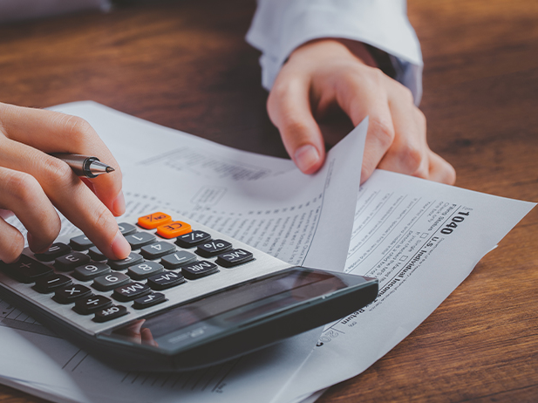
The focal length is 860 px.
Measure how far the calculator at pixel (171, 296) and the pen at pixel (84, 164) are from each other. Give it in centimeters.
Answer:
8.1
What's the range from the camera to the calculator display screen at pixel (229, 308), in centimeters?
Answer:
36.3
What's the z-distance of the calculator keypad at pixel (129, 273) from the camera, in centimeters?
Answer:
40.7
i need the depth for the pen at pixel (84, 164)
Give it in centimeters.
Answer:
41.7
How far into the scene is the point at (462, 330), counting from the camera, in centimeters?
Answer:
38.7
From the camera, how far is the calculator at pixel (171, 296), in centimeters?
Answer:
38.6
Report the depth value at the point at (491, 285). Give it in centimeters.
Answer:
41.9
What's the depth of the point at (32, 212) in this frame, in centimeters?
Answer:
40.6
